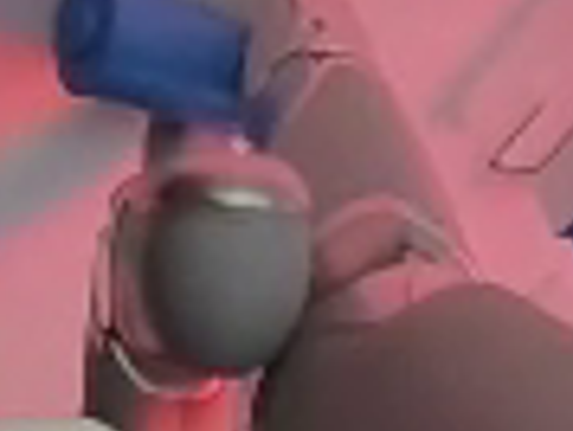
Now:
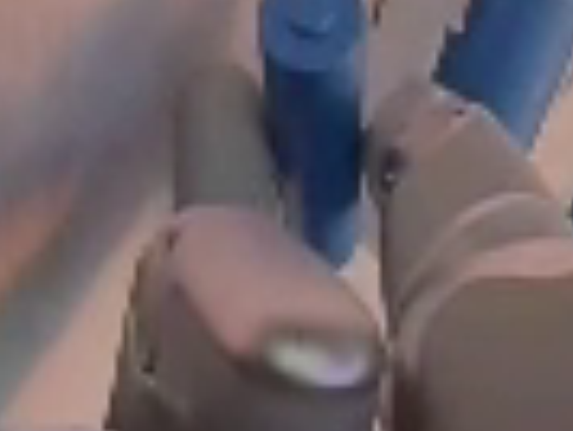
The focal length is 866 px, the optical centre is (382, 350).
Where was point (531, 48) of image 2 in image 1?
out of view
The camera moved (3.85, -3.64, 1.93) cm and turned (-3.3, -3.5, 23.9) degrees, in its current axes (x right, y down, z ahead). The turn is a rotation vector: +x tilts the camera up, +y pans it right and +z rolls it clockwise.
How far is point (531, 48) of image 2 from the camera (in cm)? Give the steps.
Match in image 1: out of view, so can't triangulate
Estimated depth ≈ 14.9 cm
